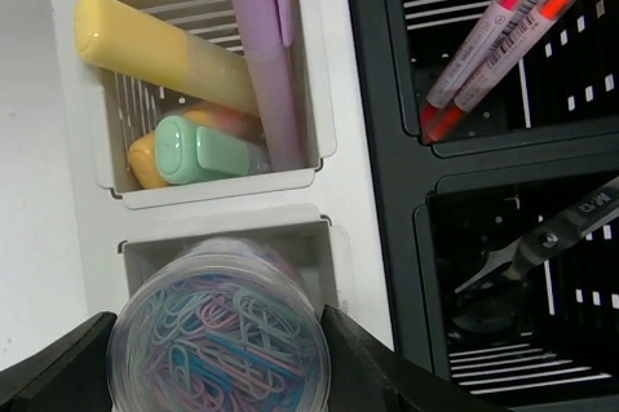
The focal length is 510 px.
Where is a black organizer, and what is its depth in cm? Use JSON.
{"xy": [565, 125], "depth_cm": 16.8}
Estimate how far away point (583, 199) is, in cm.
18.0
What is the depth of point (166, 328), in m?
0.140
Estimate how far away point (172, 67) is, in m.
0.186
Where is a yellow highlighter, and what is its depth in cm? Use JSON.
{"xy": [123, 39], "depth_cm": 17.2}
